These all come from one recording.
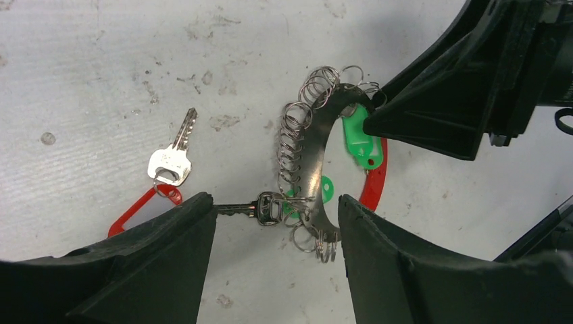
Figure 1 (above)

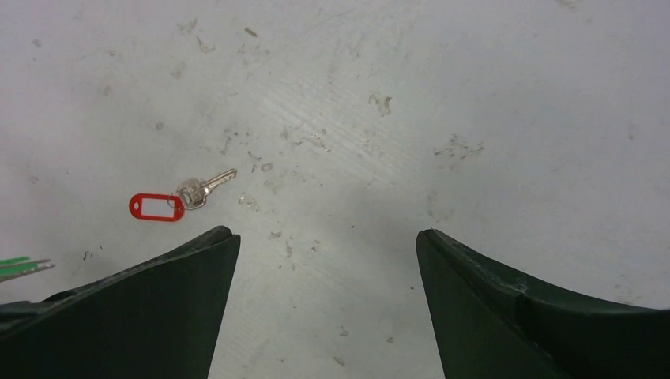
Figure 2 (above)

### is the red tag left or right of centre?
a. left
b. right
a

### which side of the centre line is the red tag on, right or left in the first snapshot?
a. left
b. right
a

